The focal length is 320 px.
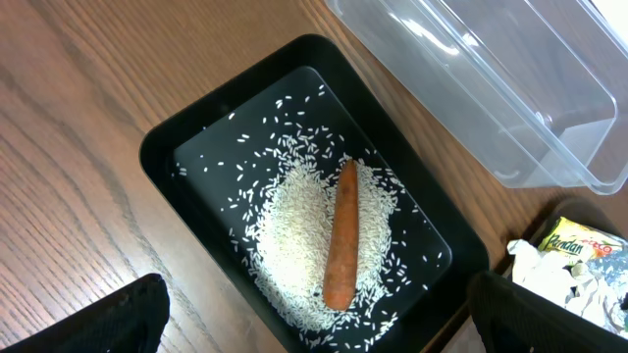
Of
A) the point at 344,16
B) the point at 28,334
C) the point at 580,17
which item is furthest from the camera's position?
the point at 580,17

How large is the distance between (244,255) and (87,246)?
0.402ft

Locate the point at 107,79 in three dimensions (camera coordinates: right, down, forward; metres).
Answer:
(-0.178, -0.083, 0.268)

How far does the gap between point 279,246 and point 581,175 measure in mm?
256

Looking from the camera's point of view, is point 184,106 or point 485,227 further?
point 485,227

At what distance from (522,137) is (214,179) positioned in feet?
0.869

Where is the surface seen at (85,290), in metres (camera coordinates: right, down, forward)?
(-0.180, 0.089, 0.246)

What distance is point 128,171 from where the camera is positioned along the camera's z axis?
26.3 cm

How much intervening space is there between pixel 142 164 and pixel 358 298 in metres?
0.214

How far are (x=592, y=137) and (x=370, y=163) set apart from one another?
0.220 metres

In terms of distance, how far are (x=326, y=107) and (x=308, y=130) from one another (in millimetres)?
30

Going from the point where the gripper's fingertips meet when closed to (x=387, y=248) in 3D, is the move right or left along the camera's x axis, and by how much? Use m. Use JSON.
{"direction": "right", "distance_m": 0.068}

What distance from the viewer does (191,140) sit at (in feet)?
0.904

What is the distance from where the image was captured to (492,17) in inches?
14.48

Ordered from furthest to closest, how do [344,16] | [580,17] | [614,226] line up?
[614,226] → [580,17] → [344,16]

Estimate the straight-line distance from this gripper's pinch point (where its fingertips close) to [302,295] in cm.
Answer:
19.7

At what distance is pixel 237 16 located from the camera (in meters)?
0.301

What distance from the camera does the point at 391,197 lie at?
31.1 cm

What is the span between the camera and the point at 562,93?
36.3 cm

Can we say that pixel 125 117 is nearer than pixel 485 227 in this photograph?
Yes

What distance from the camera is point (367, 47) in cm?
32.6

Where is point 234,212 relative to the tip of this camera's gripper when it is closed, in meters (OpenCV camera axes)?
(-0.070, -0.003, 0.181)

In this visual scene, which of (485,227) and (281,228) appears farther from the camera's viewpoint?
(485,227)

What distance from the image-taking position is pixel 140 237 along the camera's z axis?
0.851 ft

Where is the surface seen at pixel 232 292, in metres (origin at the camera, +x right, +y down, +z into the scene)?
(-0.072, 0.098, 0.270)

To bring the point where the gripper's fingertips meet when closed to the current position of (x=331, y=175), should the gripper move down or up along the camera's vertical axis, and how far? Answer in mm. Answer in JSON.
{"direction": "up", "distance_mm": 36}

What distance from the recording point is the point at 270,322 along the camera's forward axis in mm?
267
